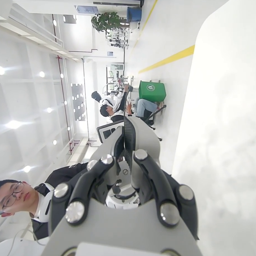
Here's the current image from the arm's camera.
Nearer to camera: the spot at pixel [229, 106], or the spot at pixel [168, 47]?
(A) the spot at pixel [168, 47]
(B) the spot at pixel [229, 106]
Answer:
B
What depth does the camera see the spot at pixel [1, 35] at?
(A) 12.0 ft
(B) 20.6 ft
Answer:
A
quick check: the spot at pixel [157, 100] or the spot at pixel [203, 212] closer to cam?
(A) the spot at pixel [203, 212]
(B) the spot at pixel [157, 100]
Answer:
A
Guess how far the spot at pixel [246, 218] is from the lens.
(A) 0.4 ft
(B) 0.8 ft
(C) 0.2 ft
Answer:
B
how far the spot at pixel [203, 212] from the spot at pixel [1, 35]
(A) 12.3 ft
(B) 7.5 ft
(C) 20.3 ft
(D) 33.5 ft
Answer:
C
